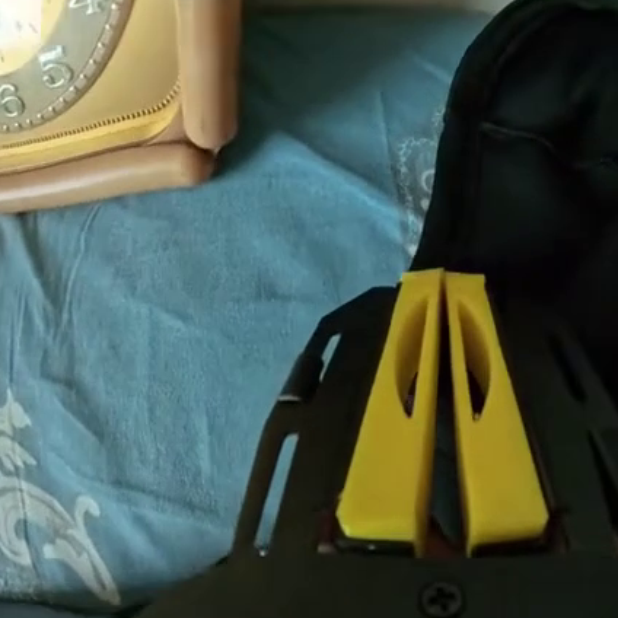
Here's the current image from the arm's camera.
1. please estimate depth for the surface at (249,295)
approximately 29.5 centimetres
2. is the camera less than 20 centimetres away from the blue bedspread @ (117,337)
nope
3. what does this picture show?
it shows a black gripper with yellow fingers over a blue cloth, with part of a tan and gold clock at the top left and something black and padded-looking on the right.
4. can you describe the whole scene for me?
a wrinkled blue cloth with pale swirly patterns covers most of the view, and a clock with a tan frame and raised numbers is partly visible in the top left corner. a black gripper with two yellow fingers reaches in from the bottom right. a dark, soft-looking black item takes up the upper right side.
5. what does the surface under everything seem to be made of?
it looks like fabric, with some soft wrinkles in it.
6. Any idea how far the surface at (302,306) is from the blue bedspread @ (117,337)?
approximately 14.3 centimetres
